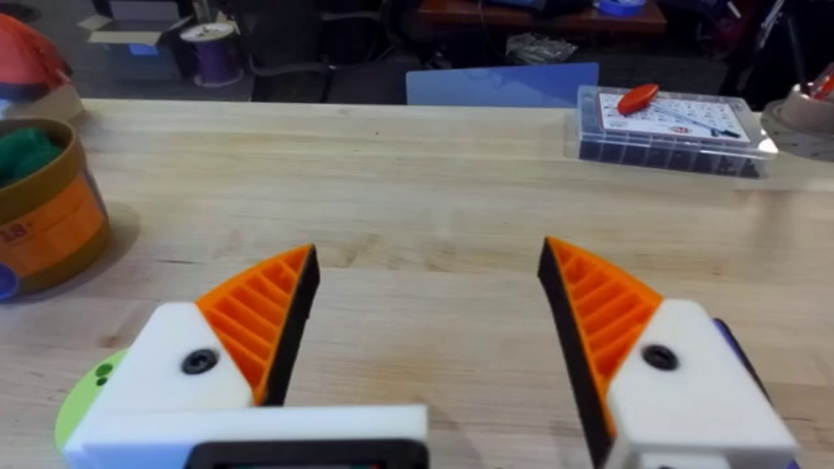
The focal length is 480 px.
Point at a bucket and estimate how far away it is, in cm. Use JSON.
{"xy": [54, 214], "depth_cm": 36.2}
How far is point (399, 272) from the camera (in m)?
0.399
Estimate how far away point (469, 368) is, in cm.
32.8
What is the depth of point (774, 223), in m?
0.443
